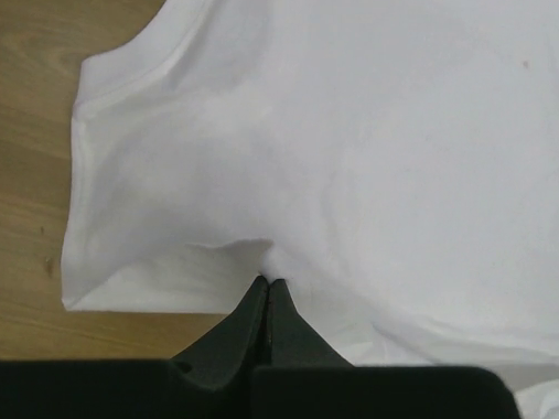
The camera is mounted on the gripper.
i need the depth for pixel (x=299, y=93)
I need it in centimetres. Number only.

30.7

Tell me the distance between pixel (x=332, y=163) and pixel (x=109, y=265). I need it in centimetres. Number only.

17.4

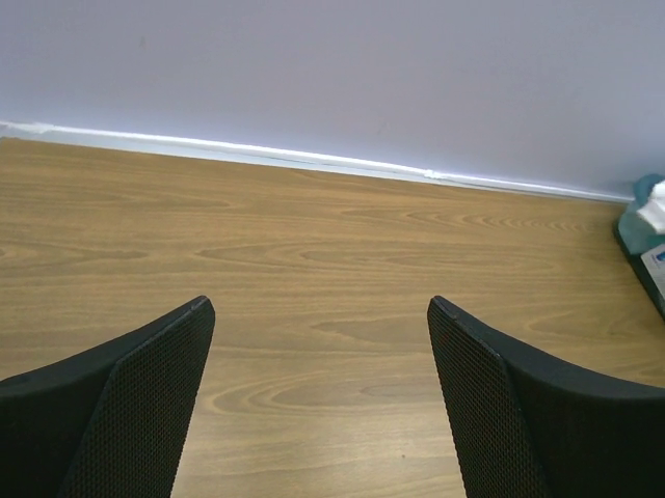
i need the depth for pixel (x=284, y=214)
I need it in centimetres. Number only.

52.7

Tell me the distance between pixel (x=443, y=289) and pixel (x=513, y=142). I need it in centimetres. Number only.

26.3

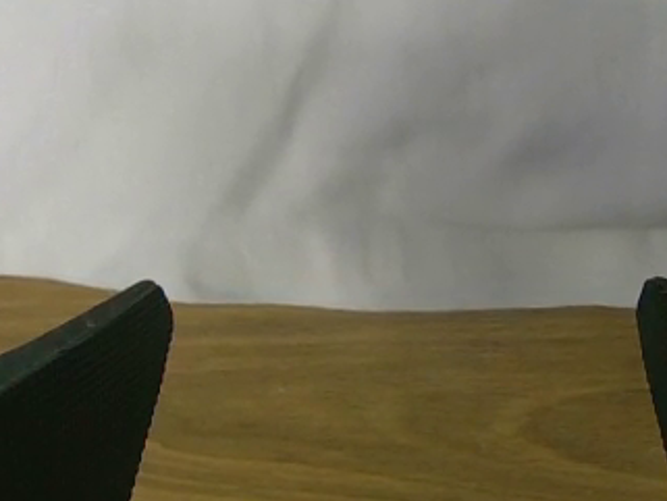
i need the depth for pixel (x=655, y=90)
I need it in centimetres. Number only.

15.1

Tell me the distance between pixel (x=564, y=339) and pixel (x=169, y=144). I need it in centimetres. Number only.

10.7

